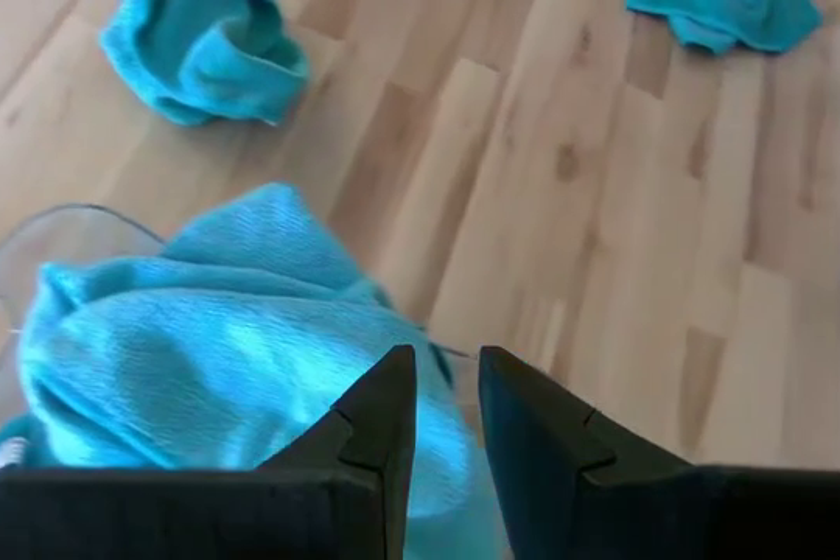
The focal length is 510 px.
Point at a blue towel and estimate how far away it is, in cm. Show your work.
Pixel: (204, 55)
Endpoints: (112, 62), (307, 62)
Size in pixels = 307 - 112 = 195 px
True size ~ 12.1 cm
Distance from the camera = focal length * true size / size in pixels = 510 * 12.1 / 195 = 31.6 cm
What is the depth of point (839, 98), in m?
0.469
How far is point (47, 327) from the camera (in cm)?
19.4
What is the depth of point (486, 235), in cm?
36.1
